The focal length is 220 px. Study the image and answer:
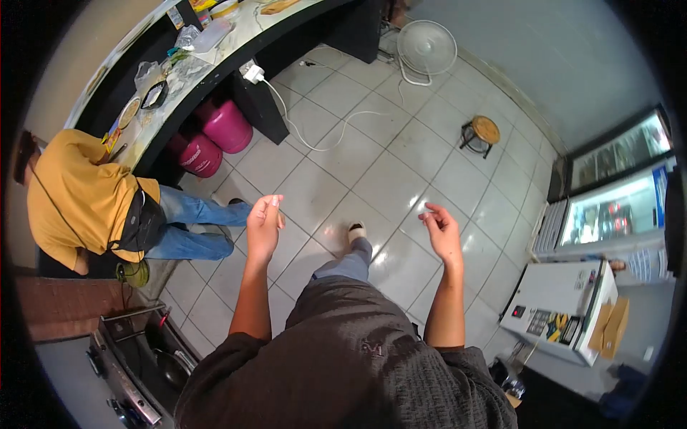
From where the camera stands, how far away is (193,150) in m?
1.153

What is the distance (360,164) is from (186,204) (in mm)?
1128

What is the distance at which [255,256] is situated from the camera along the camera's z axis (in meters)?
0.361

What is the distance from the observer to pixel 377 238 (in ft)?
4.790

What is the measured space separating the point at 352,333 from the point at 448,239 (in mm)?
267

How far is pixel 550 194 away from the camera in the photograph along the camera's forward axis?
4.674 ft

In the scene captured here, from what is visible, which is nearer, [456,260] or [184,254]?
[456,260]

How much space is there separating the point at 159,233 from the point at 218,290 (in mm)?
785

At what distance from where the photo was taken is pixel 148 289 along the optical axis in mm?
1240

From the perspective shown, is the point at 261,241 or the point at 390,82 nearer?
the point at 261,241

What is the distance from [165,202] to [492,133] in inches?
80.23

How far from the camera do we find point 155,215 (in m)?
0.635

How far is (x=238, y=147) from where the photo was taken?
4.836 feet

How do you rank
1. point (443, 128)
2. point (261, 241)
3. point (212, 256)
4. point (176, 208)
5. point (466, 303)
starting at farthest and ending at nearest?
1. point (443, 128)
2. point (466, 303)
3. point (212, 256)
4. point (176, 208)
5. point (261, 241)

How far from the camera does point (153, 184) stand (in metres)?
0.646

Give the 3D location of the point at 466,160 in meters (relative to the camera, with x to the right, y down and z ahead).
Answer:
(0.959, -0.484, 1.534)

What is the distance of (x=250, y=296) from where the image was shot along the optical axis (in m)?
0.354

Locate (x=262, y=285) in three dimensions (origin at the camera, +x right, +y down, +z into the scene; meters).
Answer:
(-0.154, 0.118, 0.371)

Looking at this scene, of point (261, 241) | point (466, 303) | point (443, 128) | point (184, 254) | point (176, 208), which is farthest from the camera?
point (443, 128)

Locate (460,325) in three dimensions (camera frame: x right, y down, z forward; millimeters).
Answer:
(236, 216, 377)

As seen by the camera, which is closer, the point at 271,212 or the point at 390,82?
the point at 271,212

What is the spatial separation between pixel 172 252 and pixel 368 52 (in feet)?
7.241

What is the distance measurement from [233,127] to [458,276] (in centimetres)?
153.9
